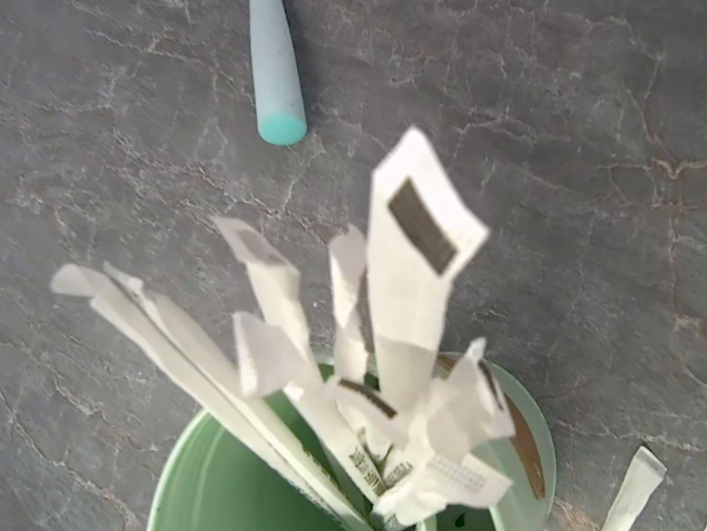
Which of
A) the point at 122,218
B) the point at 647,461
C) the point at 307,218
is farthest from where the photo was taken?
the point at 122,218

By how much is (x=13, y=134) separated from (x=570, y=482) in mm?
409

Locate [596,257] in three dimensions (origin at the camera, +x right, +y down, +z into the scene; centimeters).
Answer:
(11.9, -0.3, 27.3)

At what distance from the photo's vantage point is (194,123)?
37.3 centimetres

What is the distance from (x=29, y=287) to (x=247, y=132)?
17.9 centimetres

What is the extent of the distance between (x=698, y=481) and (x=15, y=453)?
402 millimetres

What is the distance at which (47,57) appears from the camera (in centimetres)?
42.7

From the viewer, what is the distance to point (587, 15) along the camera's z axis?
0.290m

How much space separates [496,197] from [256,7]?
168 millimetres

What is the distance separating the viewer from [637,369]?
0.849 ft

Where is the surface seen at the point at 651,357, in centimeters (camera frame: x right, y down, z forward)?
(14.0, 4.0, 25.7)

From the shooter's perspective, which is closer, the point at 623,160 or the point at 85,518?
the point at 623,160

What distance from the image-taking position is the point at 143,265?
374 millimetres

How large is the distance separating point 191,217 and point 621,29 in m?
0.254

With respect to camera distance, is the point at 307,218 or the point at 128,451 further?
the point at 128,451

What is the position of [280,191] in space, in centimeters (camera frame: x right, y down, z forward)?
(-3.9, -3.8, 34.4)

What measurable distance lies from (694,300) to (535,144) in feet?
0.339

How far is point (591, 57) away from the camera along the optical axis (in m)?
0.287

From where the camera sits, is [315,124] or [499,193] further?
[315,124]

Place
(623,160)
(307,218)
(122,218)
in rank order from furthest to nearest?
(122,218) → (307,218) → (623,160)

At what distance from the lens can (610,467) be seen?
0.845ft

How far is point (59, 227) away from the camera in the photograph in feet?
1.326

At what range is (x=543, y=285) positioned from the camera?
0.921 feet
